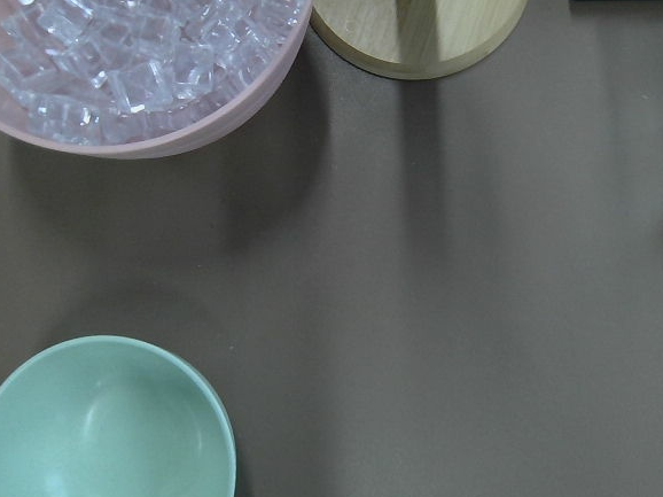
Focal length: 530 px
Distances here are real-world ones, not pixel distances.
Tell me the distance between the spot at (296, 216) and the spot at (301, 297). 51 millimeters
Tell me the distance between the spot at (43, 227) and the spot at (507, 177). 294 millimeters
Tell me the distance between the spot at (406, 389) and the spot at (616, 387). 125 millimeters
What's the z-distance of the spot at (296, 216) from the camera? 333 millimeters
